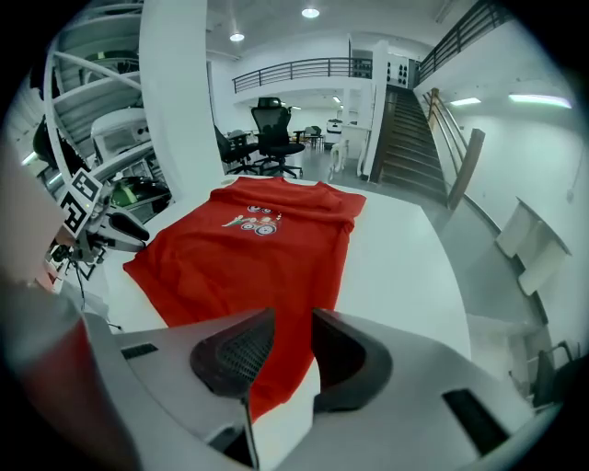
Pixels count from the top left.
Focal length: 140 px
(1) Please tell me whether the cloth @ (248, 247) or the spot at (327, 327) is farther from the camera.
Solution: the cloth @ (248, 247)
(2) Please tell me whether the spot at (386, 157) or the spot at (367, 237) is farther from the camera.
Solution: the spot at (386, 157)
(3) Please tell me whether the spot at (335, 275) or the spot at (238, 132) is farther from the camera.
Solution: the spot at (238, 132)
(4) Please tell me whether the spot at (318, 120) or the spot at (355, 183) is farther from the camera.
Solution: the spot at (318, 120)
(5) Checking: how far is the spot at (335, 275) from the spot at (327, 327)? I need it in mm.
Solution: 103 mm
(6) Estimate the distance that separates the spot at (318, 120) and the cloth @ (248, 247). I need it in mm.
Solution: 6456 mm
